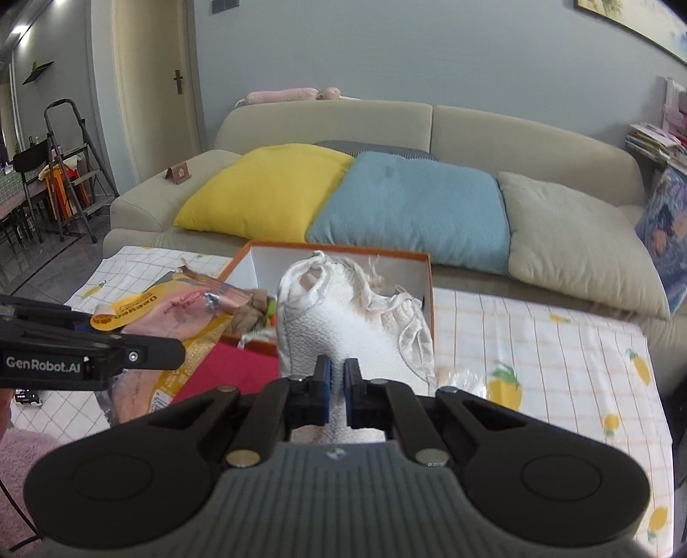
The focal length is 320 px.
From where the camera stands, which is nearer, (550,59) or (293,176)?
(293,176)

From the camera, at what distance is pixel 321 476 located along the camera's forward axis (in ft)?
0.165

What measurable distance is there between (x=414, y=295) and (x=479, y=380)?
18.4 cm

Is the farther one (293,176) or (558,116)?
(558,116)

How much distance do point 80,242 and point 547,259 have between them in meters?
2.667

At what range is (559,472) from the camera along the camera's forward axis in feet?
0.146

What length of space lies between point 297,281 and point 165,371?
0.310ft

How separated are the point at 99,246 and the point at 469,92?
7.509 feet

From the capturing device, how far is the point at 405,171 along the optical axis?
73.6 centimetres

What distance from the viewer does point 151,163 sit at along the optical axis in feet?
7.420

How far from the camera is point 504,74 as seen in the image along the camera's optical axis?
0.972 m

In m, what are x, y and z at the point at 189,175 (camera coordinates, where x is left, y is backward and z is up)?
(0.545, -1.035, 0.416)

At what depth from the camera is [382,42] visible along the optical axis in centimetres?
105.5

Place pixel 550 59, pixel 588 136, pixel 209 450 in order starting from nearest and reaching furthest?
pixel 209 450 < pixel 550 59 < pixel 588 136

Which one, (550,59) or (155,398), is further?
(550,59)

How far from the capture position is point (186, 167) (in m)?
1.021

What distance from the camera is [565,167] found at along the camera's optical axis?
941mm

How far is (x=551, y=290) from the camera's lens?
538 mm

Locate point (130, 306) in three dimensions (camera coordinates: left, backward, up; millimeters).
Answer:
(122, -161, -10)

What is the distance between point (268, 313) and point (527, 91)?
134.1 centimetres

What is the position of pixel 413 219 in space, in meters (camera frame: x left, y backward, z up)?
(-0.145, -0.606, 0.135)

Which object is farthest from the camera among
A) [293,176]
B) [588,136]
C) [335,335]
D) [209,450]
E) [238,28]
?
[238,28]

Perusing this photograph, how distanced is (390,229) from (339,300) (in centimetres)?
47.5
